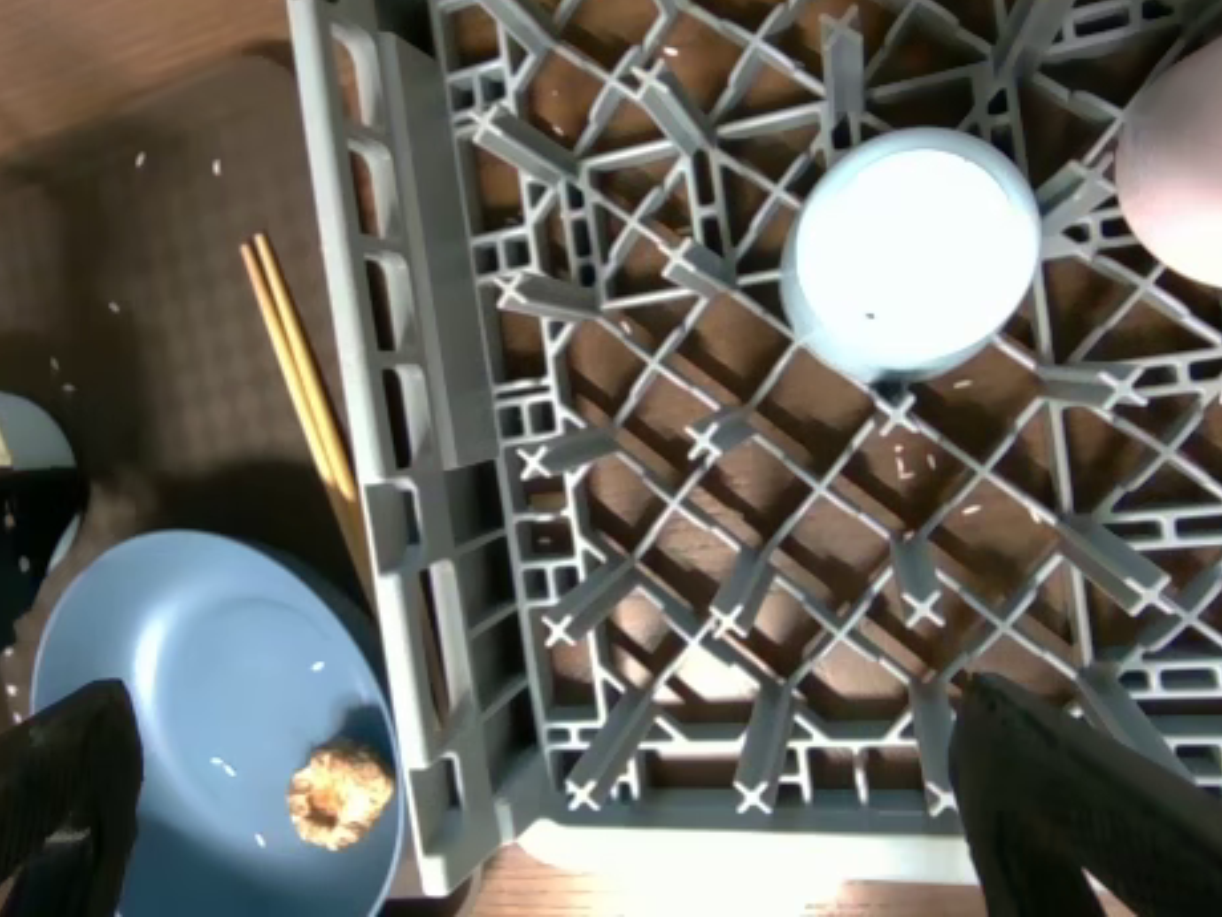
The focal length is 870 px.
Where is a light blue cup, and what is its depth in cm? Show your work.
Location: (912, 248)
Edge pixels: (822, 178), (996, 330)
Size in the image = √((996 - 822)² + (330 - 178)²) = 231 px
True size ≈ 5.7 cm
Distance = focal length · true size / size in the image = 870 · 5.7 / 231 = 21.5 cm
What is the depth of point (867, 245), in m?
0.214
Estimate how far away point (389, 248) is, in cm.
29.8
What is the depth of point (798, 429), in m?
0.324
